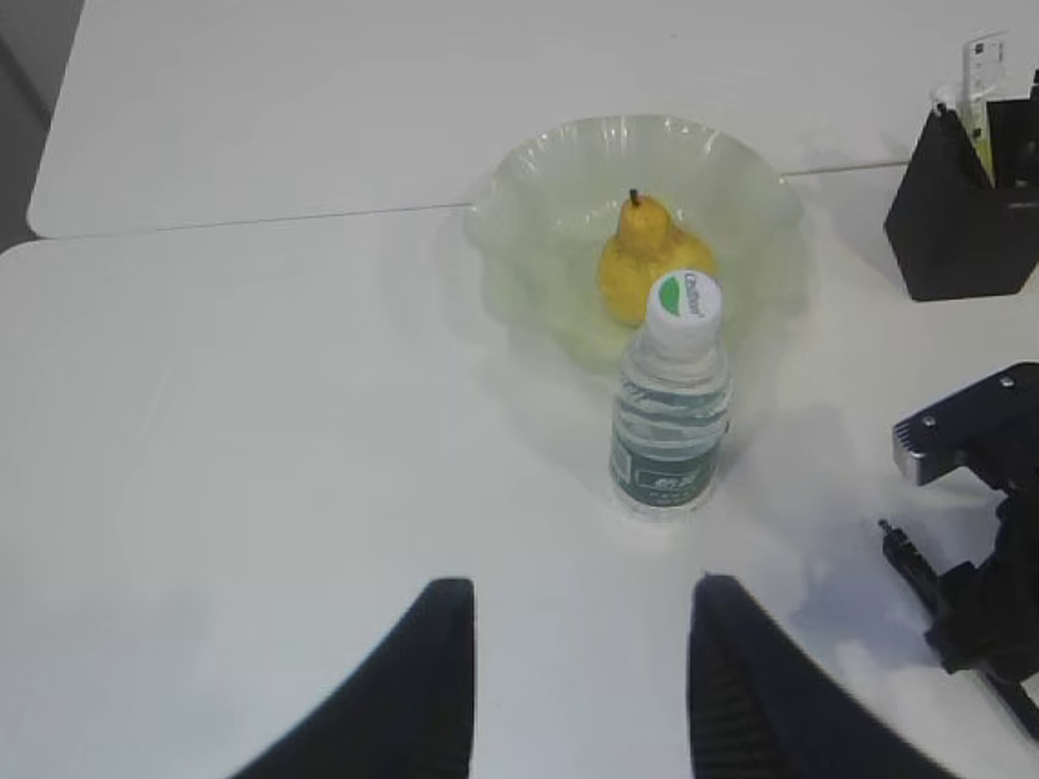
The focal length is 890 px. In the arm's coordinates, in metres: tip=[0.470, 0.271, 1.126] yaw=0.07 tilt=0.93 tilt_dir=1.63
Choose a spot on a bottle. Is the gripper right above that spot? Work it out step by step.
Bottle: pixel (671, 409)
Spot straight below the gripper: below the picture
Gap right in the picture ≈ 0.049 m
Gap up in the picture ≈ 0.184 m
Picture right, in the arm's axes = (cos(yaw), sin(yaw)) = (cos(0.07), sin(0.07)) = (0.998, 0.070)
Picture up, in the arm's axes = (-sin(yaw), cos(yaw)) = (-0.070, 0.998)
Move = gap right · picture right + gap up · picture up = 0.049 · (0.998, 0.070) + 0.184 · (-0.070, 0.998) = (0.036, 0.187) m
New position = tip + move = (0.470, 0.271) + (0.036, 0.187) = (0.506, 0.458) m
Length of the move = √(0.036² + 0.187²) = 0.190 m
Lined up (within 0.02 m)? 0.190 ≥ 0.02, so no
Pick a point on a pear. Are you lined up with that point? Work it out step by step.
Pear: pixel (640, 255)
Spot straight below the gripper: below the picture
Gap right in the picture ≈ 0.044 m
Gap up in the picture ≈ 0.328 m
Picture right, in the arm's axes = (cos(yaw), sin(yaw)) = (cos(0.07), sin(0.07)) = (0.998, 0.070)
Picture up, in the arm's axes = (-sin(yaw), cos(yaw)) = (-0.070, 0.998)
Move = gap right · picture right + gap up · picture up = 0.044 · (0.998, 0.070) + 0.328 · (-0.070, 0.998) = (0.021, 0.330) m
New position = tip + move = (0.470, 0.271) + (0.021, 0.330) = (0.491, 0.601) m
Length of the move = √(0.021² + 0.330²) = 0.331 m
Lined up (within 0.02 m)? 0.331 ≥ 0.02, so no
